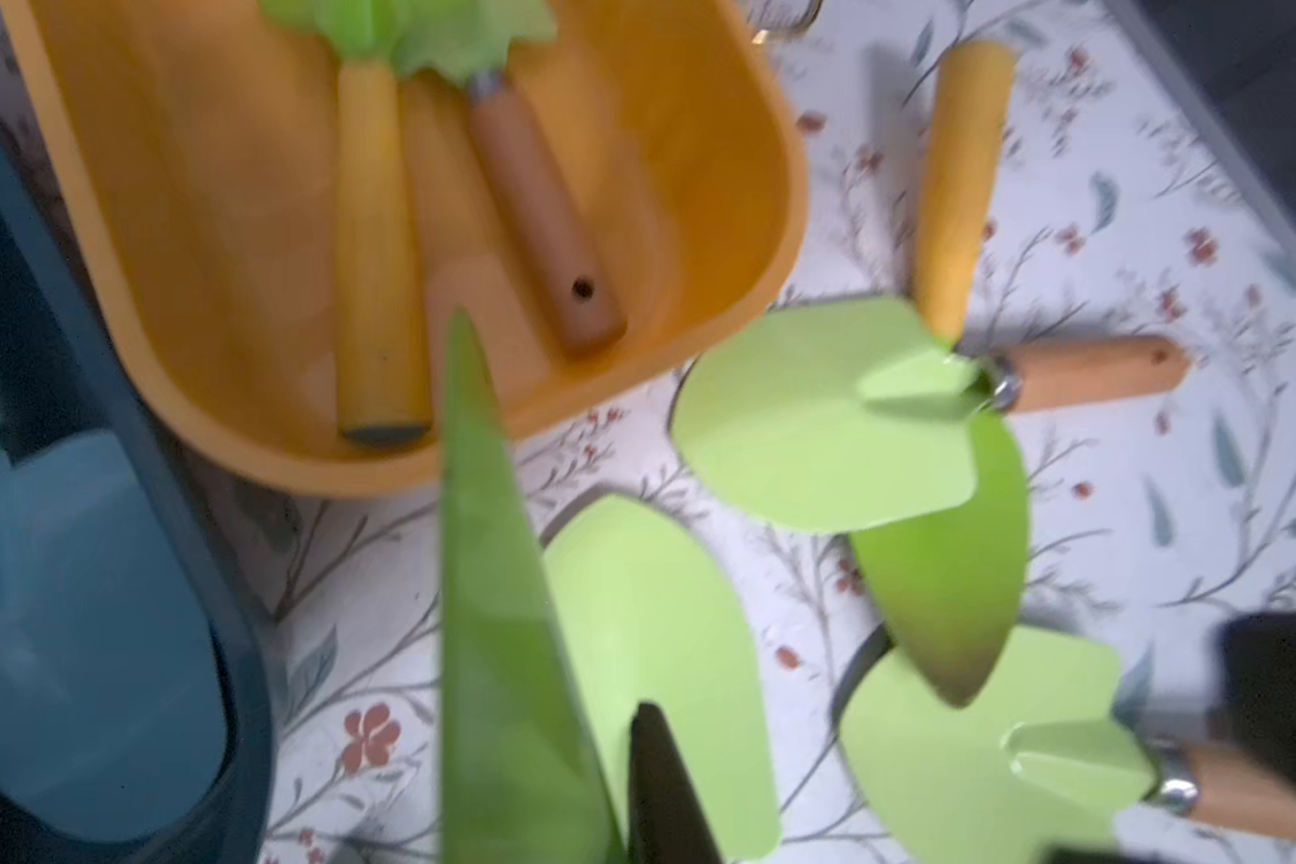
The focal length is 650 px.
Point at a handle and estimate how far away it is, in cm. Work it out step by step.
Position in the image: (550, 229)
Endpoints: (480, 74), (601, 346)
Size in the image = sqrt((601 - 480)^2 + (346 - 74)^2) = 298 px
Real size: about 8.9 cm
Depth = focal length * real size / size in the image = 650 * 8.9 / 298 = 19.4 cm
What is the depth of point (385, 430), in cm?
16.9
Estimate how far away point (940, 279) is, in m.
0.223
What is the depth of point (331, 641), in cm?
17.9
